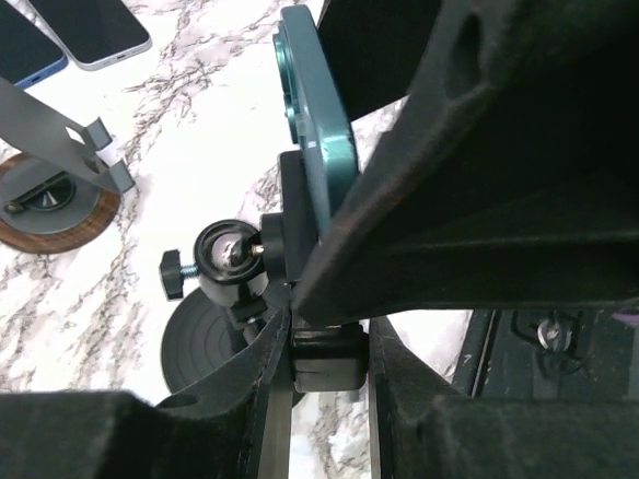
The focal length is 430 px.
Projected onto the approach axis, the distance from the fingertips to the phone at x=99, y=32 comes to 34cm.
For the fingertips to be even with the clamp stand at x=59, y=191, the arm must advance 17cm.
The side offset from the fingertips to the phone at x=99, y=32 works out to 23cm to the left.
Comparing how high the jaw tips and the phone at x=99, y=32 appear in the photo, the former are lower.
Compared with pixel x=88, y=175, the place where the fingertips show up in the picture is lower.
